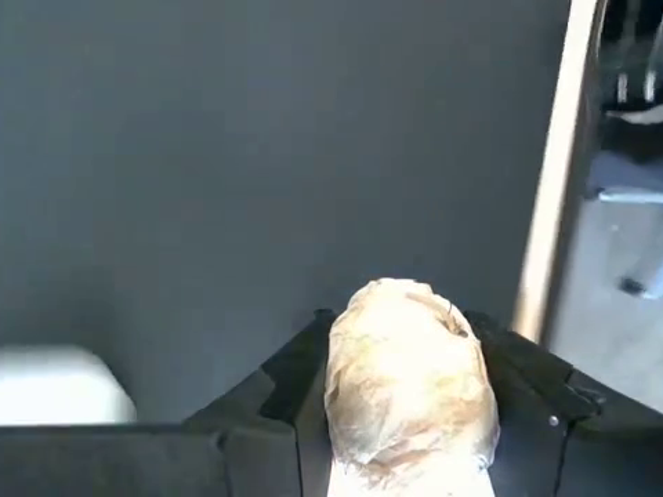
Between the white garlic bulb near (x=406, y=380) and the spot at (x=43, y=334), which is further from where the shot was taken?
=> The spot at (x=43, y=334).
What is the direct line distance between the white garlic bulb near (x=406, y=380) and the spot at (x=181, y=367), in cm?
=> 23.3 cm.
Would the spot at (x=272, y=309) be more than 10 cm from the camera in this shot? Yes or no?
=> Yes.
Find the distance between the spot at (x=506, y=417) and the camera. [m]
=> 0.076 m.
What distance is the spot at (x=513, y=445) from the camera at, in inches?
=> 2.9 in.
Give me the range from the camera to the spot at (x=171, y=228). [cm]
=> 25.7 cm.
